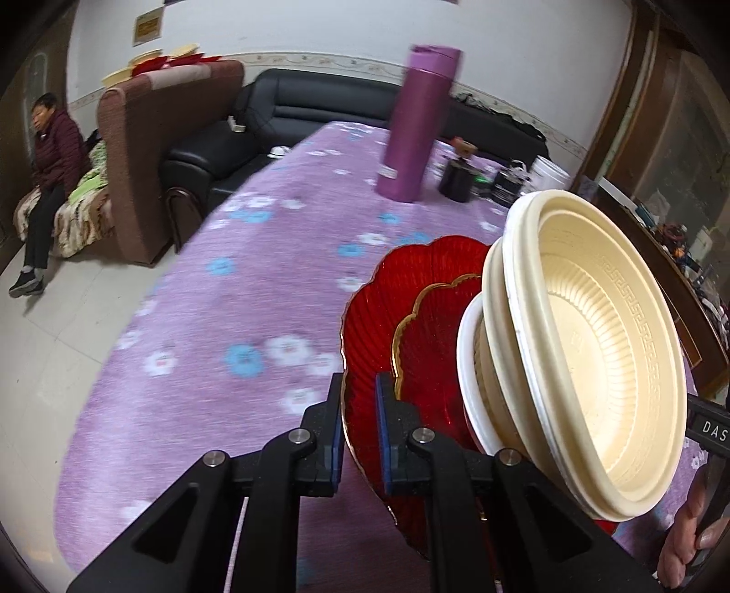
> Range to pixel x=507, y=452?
Around 6.2 centimeters.
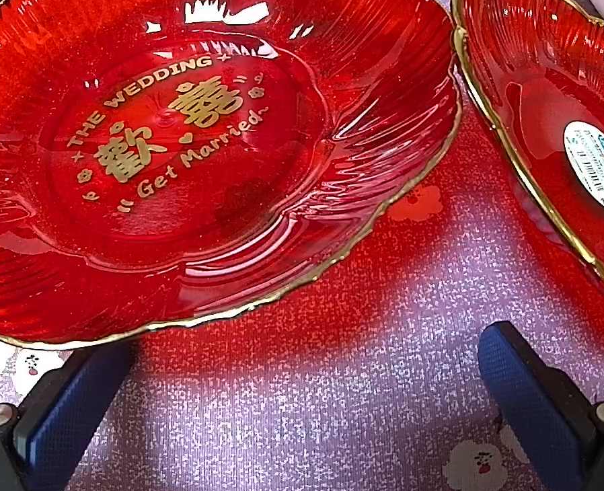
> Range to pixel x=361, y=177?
Around 12.7 centimeters.
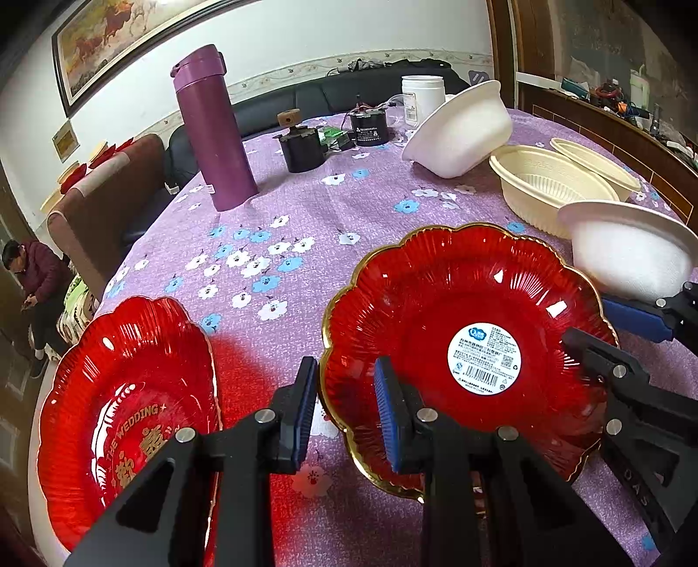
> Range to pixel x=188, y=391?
Around 14.3 centimeters.
